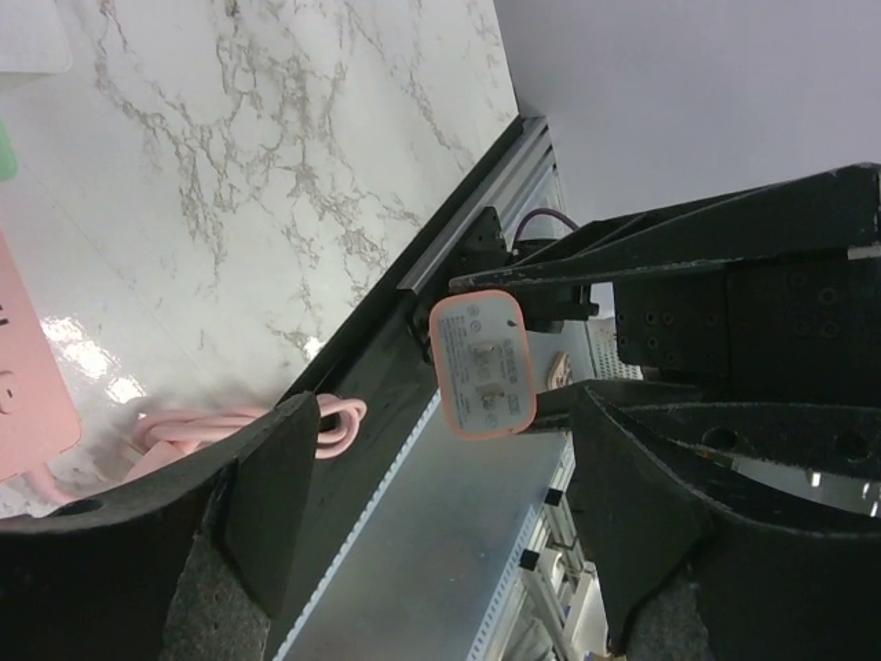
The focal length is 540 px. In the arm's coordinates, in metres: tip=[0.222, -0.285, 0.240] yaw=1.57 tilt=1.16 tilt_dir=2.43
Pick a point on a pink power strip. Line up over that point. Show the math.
Pink power strip: at (37, 413)
Where the gripper would land: (73, 344)
Offset right in the image: about -0.028 m
Offset up in the image: about -0.027 m
Image right, in the arm's axes = (cos(yaw), sin(yaw)) = (cos(1.57), sin(1.57)) = (0.001, 1.000)
Image up, in the arm's axes = (-sin(yaw), cos(yaw)) = (-1.000, 0.001)
Move = offset right * image right + offset up * image up = -0.028 * (0.001, 1.000) + (-0.027) * (-1.000, 0.001) = (0.027, -0.028) m
Goal = tip + move = (0.222, -0.285) + (0.027, -0.028) = (0.249, -0.313) m
Length of the move = sqrt(0.027^2 + (-0.028)^2) = 0.039 m
Lined up already (within 0.02 m)? 0.039 >= 0.02, so no
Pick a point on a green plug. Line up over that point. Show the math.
Green plug: at (7, 157)
Where the gripper would land: (73, 344)
Offset right in the image: about -0.046 m
Offset up in the image: about 0.077 m
Image right, in the arm's axes = (cos(yaw), sin(yaw)) = (cos(1.57), sin(1.57)) = (0.001, 1.000)
Image up, in the arm's axes = (-sin(yaw), cos(yaw)) = (-1.000, 0.001)
Move = offset right * image right + offset up * image up = -0.046 * (0.001, 1.000) + 0.077 * (-1.000, 0.001) = (-0.077, -0.046) m
Goal = tip + move = (0.222, -0.285) + (-0.077, -0.046) = (0.145, -0.331) m
Length of the move = sqrt((-0.077)^2 + (-0.046)^2) = 0.090 m
Lined up already (within 0.02 m)? 0.090 >= 0.02, so no
